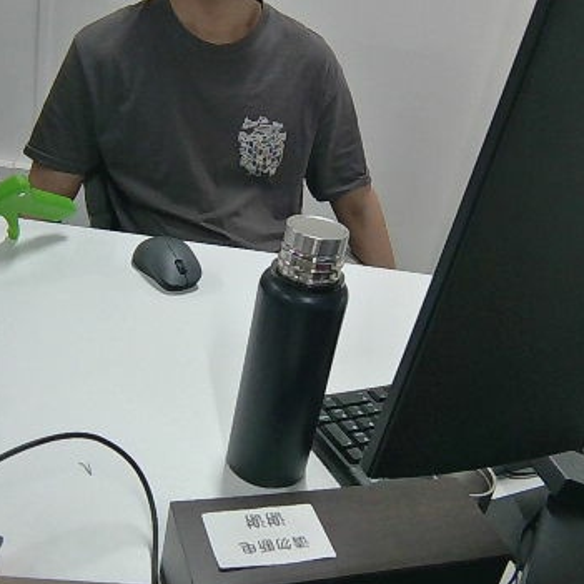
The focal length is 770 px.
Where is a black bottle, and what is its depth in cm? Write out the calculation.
Pixel: (300, 308)
Endpoints: (248, 342), (331, 360)
Size in pixels = √((331 − 248)² + (360 − 342)²) = 85 px
Physical size ≈ 6.6 cm
Distance = focal length × physical size / size in pixels = 770 × 6.6 / 85 = 59.8 cm
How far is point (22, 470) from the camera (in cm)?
61.5
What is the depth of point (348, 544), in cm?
51.2
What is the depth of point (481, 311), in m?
0.419
